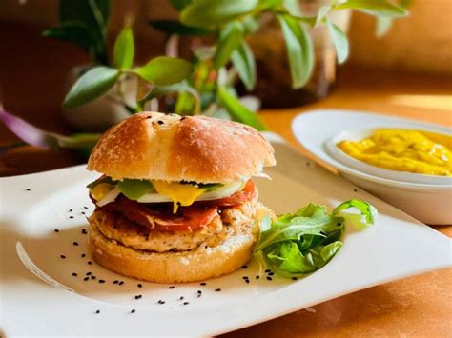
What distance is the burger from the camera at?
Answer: about 23.8 in
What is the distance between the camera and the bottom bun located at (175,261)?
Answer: about 24.0 in
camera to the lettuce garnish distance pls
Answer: about 24.8 in
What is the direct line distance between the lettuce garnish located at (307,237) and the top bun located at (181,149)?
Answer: about 3.5 in
